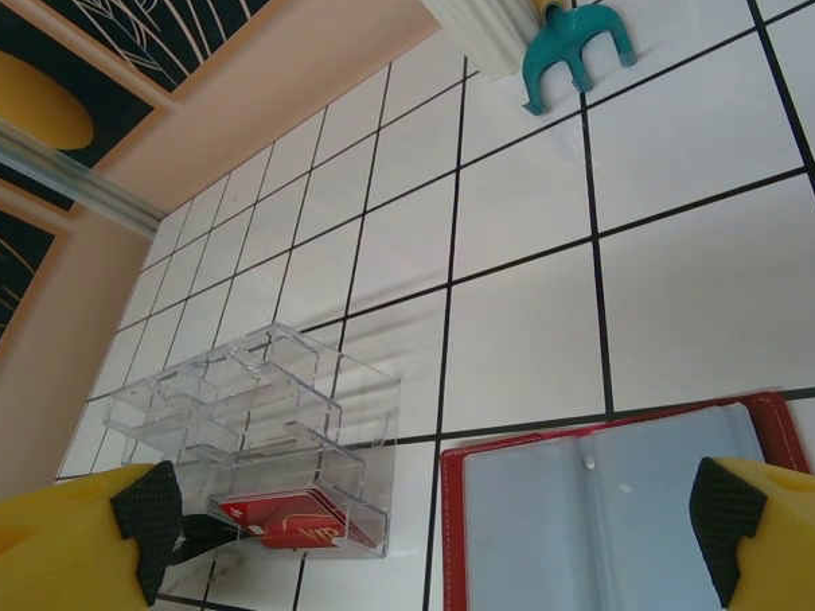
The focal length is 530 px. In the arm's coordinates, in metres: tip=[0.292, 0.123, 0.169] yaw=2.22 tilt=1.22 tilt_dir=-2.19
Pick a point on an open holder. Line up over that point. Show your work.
Open holder: at (624, 504)
Spot straight below the gripper: (701, 587)
Gap right in the image ≈ -0.020 m
Gap up in the image ≈ 0.033 m
Image right, in the arm's axes = (cos(yaw), sin(yaw)) = (cos(2.22), sin(2.22)) = (-0.605, 0.797)
Image up, in the arm's axes = (-sin(yaw), cos(yaw)) = (-0.797, -0.605)
Move = gap right × image right + gap up × image up = -0.020 × (-0.605, 0.797) + 0.033 × (-0.797, -0.605) = (-0.014, -0.036) m
New position = tip + move = (0.292, 0.123) + (-0.014, -0.036) = (0.278, 0.087) m
Distance to move = √((-0.014)² + (-0.036)²) = 0.039 m
Lined up before the move (within 0.02 m)? 0.039 ≥ 0.02, so no
